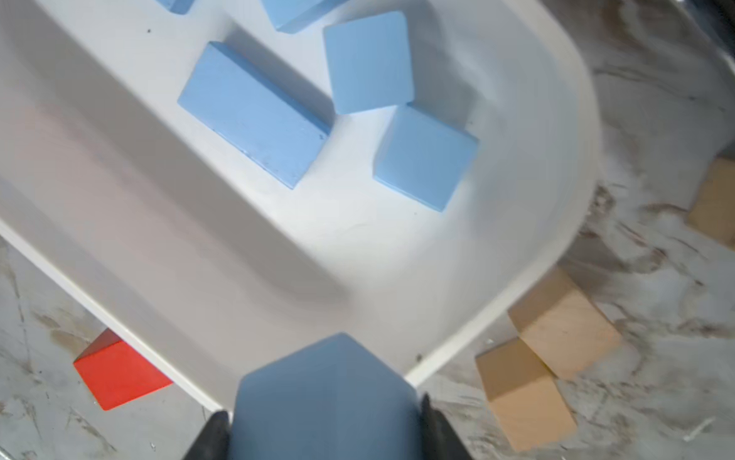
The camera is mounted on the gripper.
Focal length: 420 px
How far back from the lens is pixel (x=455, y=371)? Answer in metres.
around 0.227 metres

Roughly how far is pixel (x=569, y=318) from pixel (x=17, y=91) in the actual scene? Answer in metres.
around 0.248 metres

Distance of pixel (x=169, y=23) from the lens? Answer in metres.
around 0.170 metres

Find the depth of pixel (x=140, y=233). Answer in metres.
around 0.175 metres

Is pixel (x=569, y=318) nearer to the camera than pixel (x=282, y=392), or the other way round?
pixel (x=282, y=392)

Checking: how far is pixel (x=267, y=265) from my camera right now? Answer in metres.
around 0.204 metres

